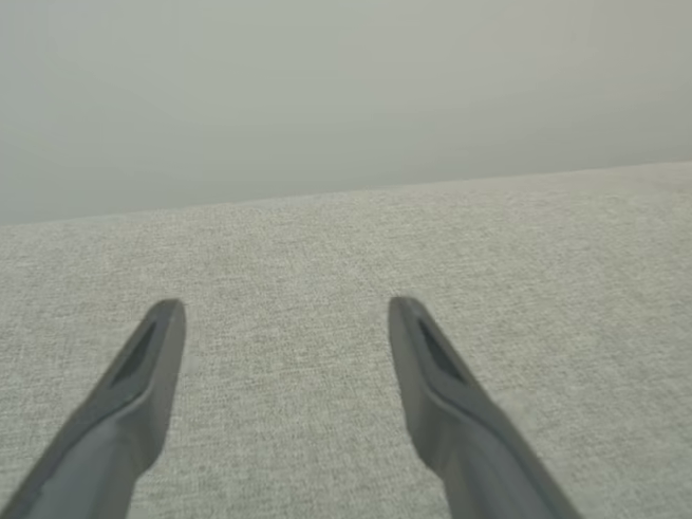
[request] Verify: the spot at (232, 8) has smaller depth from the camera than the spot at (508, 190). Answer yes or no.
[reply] No.
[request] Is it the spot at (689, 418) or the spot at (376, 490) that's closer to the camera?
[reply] spot at (376, 490)
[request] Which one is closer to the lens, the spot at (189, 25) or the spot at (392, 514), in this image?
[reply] spot at (392, 514)
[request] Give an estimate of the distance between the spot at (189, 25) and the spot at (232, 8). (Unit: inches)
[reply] 1.6
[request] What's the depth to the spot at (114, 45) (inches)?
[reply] 17.4
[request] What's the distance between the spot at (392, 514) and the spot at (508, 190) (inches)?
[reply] 9.8
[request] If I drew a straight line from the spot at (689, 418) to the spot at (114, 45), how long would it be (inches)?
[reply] 18.8
